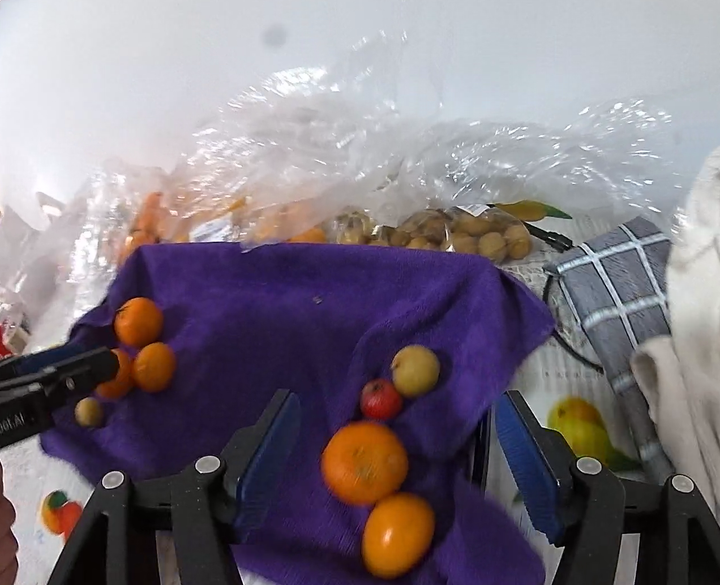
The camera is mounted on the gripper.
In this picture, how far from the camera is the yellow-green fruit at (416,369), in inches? Depth: 7.1 inches.
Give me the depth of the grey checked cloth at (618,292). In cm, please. Around 17.4 centimetres.
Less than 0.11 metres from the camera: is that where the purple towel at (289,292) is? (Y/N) N
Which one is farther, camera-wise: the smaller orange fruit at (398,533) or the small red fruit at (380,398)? The small red fruit.
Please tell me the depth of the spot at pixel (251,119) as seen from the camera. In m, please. I'd say 0.280 metres.
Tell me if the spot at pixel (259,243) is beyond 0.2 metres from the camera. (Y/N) Y
